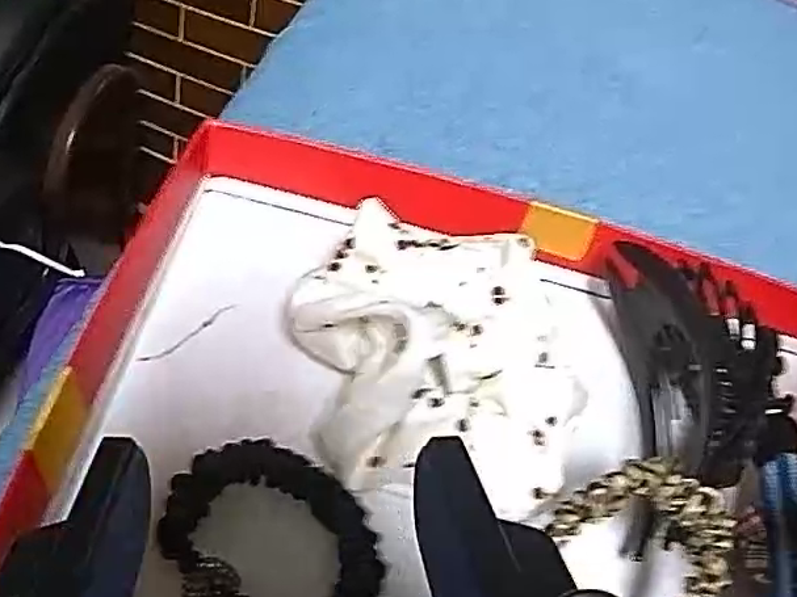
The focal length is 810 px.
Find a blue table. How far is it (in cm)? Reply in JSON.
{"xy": [623, 59], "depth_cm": 42.8}
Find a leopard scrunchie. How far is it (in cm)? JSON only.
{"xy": [670, 511], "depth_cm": 17.4}
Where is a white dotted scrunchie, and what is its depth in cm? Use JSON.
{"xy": [432, 354], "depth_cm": 20.6}
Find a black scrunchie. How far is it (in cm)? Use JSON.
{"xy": [275, 564], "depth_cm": 18.7}
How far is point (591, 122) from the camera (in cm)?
37.4
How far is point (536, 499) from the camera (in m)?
0.185
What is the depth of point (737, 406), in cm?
20.0
